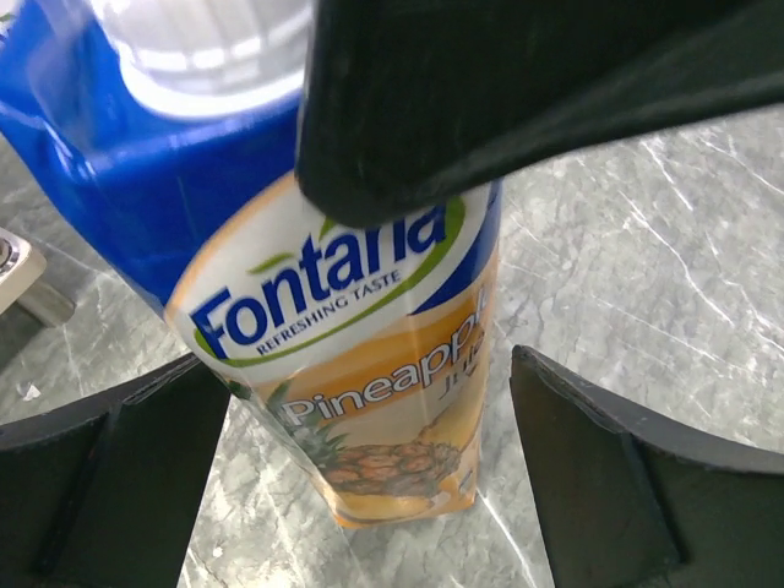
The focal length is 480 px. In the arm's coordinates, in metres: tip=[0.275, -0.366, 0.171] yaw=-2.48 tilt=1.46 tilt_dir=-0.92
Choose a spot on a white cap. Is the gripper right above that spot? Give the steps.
White cap: at (197, 58)
Where the gripper would land: (376, 472)
Offset right in the picture ≈ -0.016 m
Offset up in the picture ≈ -0.019 m, after correcting for the viewing angle (in raw pixels, the point is above the landing spot)
Picture right, in the arm's axes = (cos(yaw), sin(yaw)) = (cos(-2.48), sin(-2.48)) = (-0.789, -0.614)
Picture up, in the arm's axes = (-sin(yaw), cos(yaw)) = (0.614, -0.789)
Move = offset right · picture right + offset up · picture up = -0.016 · (-0.789, -0.614) + (-0.019) · (0.614, -0.789) = (0.001, 0.025) m
Goal = tip + move = (0.275, -0.366) + (0.001, 0.025) = (0.276, -0.341) m
Distance to move = √(0.001² + 0.025²) = 0.025 m
Lined up (within 0.02 m)? 0.025 ≥ 0.02, so no
